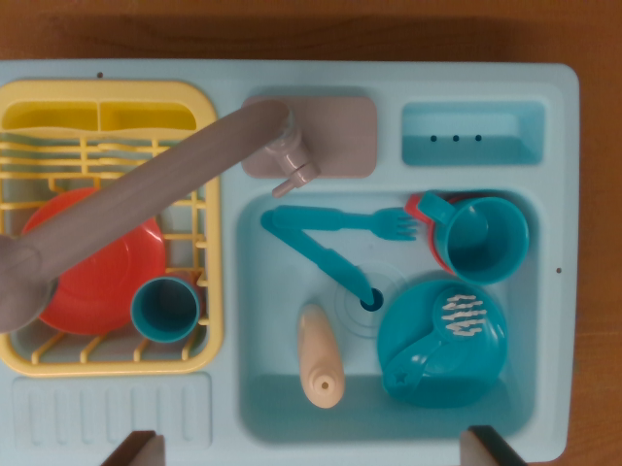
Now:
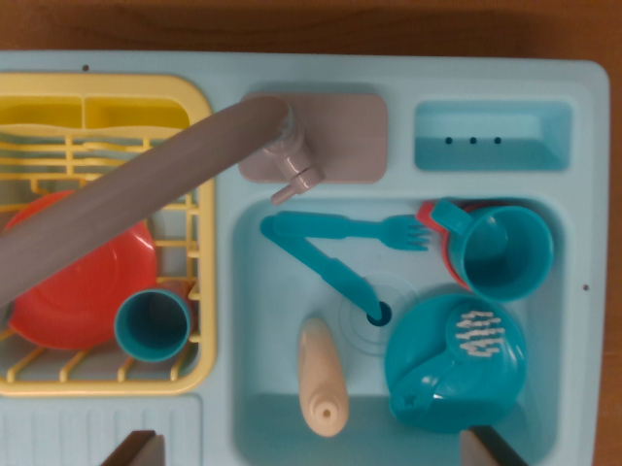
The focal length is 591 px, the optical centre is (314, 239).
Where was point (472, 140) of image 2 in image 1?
[455, 138]
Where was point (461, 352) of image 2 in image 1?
[447, 333]
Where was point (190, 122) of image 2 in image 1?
[197, 125]
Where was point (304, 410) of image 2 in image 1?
[304, 384]
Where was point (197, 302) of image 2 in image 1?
[205, 288]
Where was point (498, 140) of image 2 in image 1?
[478, 137]
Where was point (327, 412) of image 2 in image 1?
[325, 384]
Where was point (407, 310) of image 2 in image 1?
[397, 295]
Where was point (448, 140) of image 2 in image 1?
[433, 138]
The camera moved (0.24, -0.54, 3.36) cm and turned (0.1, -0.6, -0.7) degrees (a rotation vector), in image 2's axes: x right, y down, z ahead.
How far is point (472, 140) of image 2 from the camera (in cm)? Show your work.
Same point in image 1: (455, 138)
Lens distortion: small
Without the rotation = (455, 138) rotated by (-0.1, 0.6, 0.7) degrees = (463, 141)
Shift in x = 463 - 472 = -9 px, too small to triangulate
Depth ≈ 39.6 cm
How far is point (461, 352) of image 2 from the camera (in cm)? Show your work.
Same point in image 1: (447, 333)
Lens distortion: small
Without the rotation = (447, 333) rotated by (-0.1, 0.6, 0.7) degrees = (452, 336)
Shift in y = 336 - 352 = -16 px
Pixels from centre = 336 - 239 = 97 px
Depth = (focal length × move down - pixels from centre × move ahead) / shift = (591 × (-0.54) - 97 × 3.36) / (-16) = (-319.14 - 325.92) / (-16) = -645.06 / (-16) = 40.3 cm
